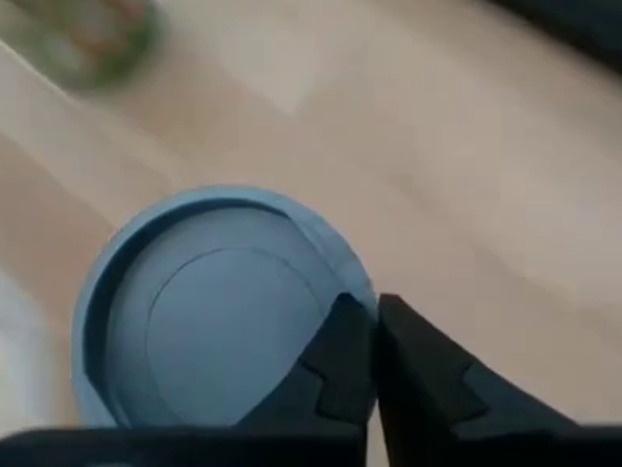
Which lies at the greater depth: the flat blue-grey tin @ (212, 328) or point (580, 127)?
Probably point (580, 127).
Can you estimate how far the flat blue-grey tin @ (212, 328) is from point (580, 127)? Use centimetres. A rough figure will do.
21 cm
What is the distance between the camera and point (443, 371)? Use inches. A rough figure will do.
Its depth is about 3 in.
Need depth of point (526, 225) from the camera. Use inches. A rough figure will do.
Its depth is about 9 in.
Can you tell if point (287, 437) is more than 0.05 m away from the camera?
Nope
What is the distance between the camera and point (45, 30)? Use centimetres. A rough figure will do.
It's 20 cm away.
